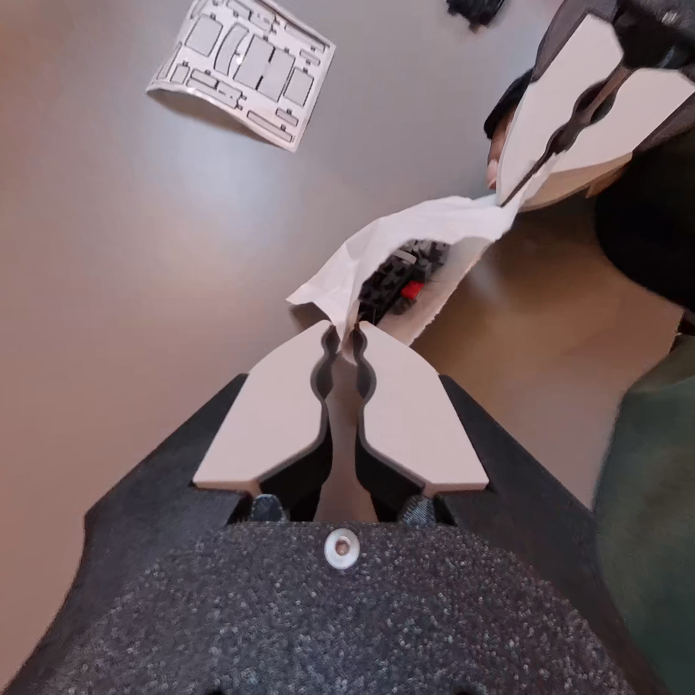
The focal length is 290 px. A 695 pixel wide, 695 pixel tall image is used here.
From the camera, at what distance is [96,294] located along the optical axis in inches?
6.65

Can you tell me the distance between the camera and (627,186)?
249 mm

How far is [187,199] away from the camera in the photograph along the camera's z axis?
7.45 inches

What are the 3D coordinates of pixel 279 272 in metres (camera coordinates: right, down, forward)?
(-0.045, -0.050, 0.195)

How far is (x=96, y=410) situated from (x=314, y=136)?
230mm

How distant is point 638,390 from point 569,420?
6.8 cm

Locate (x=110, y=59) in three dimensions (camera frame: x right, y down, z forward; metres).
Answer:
(-0.156, -0.190, 0.192)

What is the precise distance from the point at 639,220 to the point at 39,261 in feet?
1.430

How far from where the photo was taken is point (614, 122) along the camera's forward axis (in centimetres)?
13.9

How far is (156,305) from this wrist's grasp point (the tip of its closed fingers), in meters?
0.119

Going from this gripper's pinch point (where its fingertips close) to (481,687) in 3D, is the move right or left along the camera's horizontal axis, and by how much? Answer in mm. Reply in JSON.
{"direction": "right", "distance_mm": 18}

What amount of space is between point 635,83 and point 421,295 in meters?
0.139

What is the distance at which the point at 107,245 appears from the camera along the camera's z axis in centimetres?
17.4

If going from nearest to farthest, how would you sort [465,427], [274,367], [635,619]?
[465,427] < [274,367] < [635,619]

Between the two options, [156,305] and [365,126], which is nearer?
[156,305]

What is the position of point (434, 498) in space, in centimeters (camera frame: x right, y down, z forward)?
(1.8, 3.2, 6.2)

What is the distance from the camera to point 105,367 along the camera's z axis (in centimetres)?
16.4

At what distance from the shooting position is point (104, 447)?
15.8cm

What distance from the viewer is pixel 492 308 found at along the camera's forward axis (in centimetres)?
22.8

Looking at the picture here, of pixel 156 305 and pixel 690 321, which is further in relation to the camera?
pixel 690 321

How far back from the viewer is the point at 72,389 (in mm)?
159

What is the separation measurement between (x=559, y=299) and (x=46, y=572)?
14.68 inches

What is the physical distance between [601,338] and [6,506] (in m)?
0.406

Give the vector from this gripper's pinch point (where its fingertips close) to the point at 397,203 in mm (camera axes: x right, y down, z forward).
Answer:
(39, -101, 81)

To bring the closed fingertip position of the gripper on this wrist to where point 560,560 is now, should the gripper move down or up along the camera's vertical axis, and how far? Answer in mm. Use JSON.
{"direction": "down", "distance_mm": 47}

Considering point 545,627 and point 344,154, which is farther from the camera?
point 344,154

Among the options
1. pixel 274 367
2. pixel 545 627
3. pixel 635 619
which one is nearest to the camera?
pixel 545 627
